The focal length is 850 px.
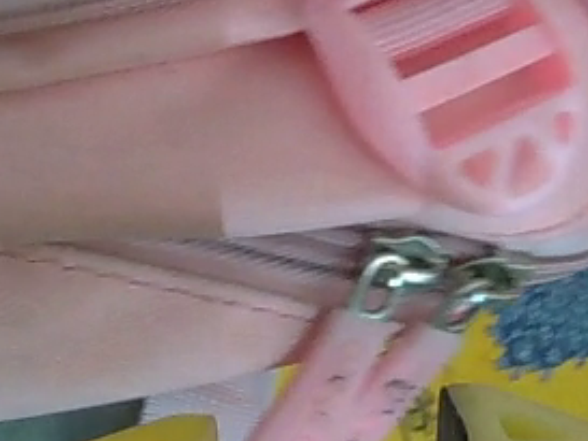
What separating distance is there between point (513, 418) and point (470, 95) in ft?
0.162

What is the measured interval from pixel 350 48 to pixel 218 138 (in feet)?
0.072

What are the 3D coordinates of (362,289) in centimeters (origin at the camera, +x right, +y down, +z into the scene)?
(1.1, 1.0, 13.2)

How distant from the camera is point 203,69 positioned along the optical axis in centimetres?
11.7

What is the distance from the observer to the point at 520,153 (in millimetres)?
114

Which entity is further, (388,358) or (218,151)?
(388,358)

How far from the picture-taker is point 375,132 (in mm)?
116

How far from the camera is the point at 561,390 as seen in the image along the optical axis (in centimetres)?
28.9

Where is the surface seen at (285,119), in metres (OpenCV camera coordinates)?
(-0.001, -0.014, 0.118)

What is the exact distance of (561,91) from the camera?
0.387 ft

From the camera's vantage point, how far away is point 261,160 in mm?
116

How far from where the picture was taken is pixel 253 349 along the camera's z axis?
135 millimetres

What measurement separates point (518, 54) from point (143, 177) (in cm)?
5.5

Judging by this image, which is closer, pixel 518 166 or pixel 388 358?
pixel 518 166

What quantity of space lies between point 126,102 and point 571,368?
225 mm

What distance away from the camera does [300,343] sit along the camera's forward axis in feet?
0.446

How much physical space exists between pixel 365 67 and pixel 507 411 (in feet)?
0.171

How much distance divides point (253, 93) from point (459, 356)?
0.160 metres

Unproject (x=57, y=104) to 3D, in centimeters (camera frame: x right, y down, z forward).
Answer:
(-3.1, -1.5, 11.1)

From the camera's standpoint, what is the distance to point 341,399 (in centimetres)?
13.6
